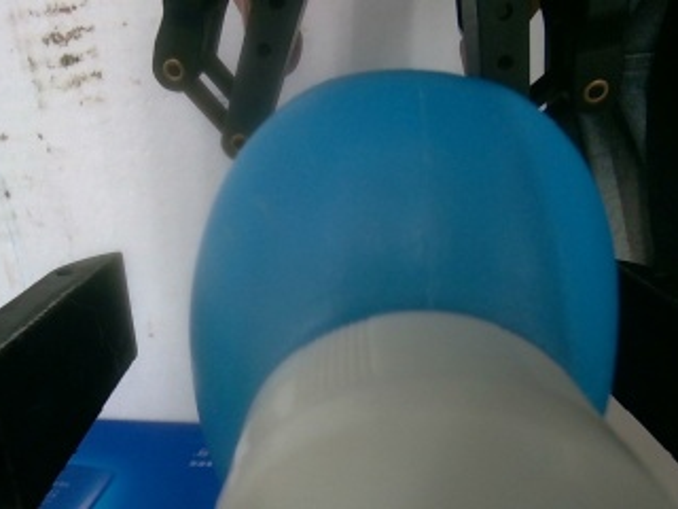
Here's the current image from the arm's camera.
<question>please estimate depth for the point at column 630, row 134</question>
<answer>33.9 centimetres.</answer>
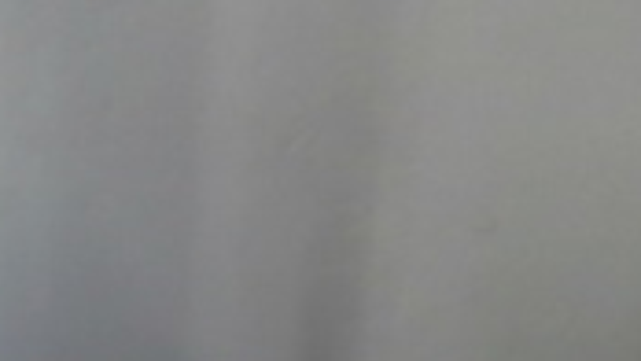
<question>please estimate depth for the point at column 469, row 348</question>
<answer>26.3 centimetres.</answer>
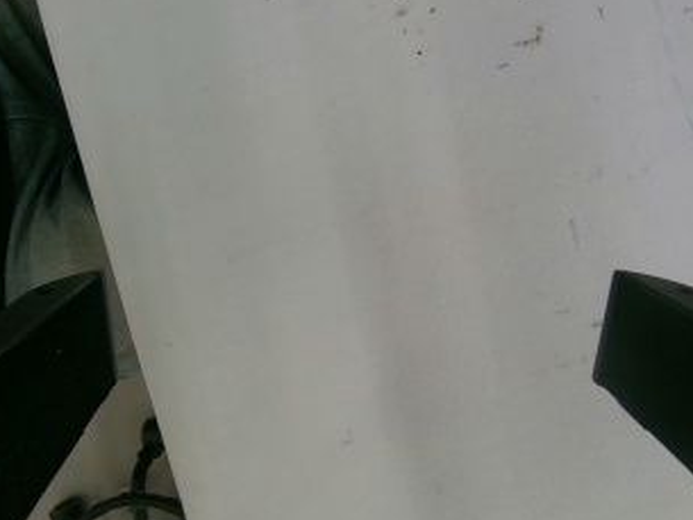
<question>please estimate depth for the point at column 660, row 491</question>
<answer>26.2 centimetres.</answer>
